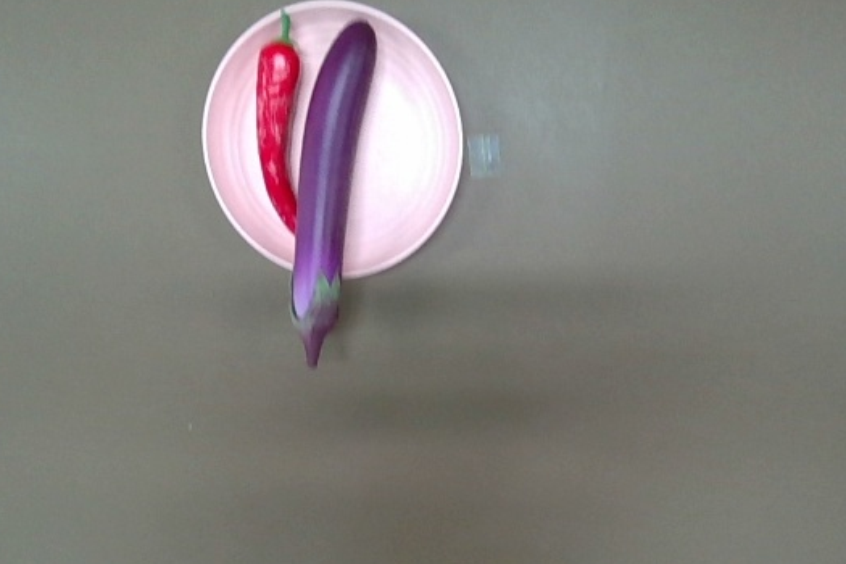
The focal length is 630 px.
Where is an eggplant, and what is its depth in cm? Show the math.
Position in the image: (332, 144)
Opposite edges: (303, 346), (350, 23)
Span in pixels = √((350 - 303)² + (346 - 23)²) = 326 px
True span ≈ 23.3 cm
Depth = focal length × true span / span in pixels = 630 × 23.3 / 326 = 45.0 cm
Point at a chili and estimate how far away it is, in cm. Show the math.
Position in the image: (277, 121)
Opposite edges: (274, 208), (280, 13)
Span in pixels = √((280 - 274)² + (208 - 13)²) = 195 px
True span ≈ 13.8 cm
Depth = focal length × true span / span in pixels = 630 × 13.8 / 195 = 44.6 cm
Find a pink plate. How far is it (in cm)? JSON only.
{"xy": [413, 160], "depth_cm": 48.5}
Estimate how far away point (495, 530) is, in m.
0.57
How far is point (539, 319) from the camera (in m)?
0.52
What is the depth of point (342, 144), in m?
0.45
